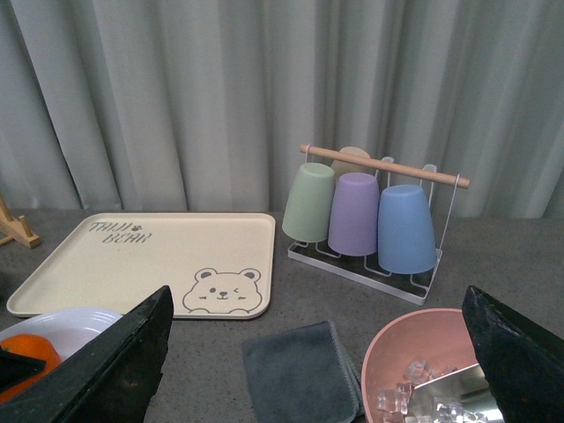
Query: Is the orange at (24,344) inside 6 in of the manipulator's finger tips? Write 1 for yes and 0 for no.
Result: 0
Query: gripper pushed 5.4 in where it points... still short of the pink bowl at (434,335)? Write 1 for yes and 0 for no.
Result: 1
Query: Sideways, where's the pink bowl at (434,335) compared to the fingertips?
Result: right 15.4 cm
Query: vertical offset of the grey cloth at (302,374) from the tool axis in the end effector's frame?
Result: down 29.0 cm
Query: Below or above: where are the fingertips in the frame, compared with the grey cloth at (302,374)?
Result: above
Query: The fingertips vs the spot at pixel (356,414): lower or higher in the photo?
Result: higher
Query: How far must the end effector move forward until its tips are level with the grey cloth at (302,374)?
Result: 18.1 cm
